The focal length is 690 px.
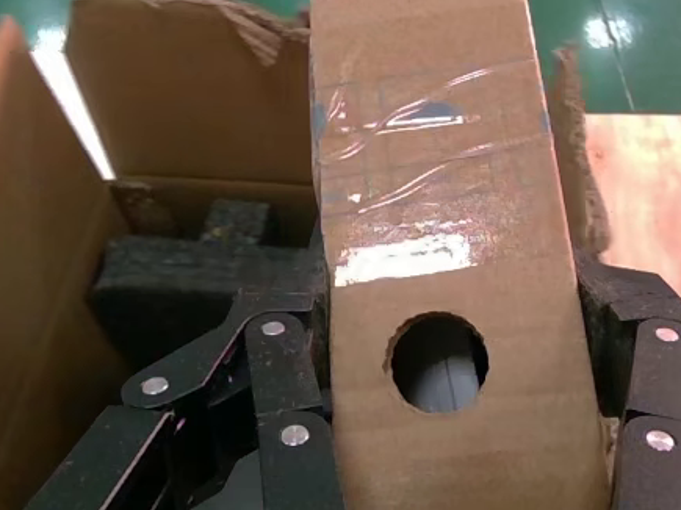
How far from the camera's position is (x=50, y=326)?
0.42m

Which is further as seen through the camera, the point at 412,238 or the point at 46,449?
the point at 46,449

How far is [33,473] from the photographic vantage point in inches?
16.16

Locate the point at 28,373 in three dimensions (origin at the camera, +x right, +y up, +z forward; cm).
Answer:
(-17.2, -6.5, 39.8)

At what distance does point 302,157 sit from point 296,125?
0.092 feet

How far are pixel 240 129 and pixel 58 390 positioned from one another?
19.3 centimetres

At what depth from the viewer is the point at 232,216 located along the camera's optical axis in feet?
1.52

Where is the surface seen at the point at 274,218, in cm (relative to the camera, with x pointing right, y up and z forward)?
(-4.5, 2.6, 48.2)

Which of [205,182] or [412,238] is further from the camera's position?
[205,182]

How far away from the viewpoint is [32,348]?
401 mm

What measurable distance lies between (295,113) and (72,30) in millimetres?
128

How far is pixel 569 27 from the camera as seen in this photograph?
1491mm

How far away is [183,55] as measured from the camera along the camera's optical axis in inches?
15.20

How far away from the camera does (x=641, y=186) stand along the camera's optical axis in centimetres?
113.4

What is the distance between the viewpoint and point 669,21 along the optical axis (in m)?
1.49

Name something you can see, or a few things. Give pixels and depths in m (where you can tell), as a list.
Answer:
- black foam (188, 280): 0.436 m
- box (439, 302)

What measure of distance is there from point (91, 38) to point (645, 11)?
4.842 feet
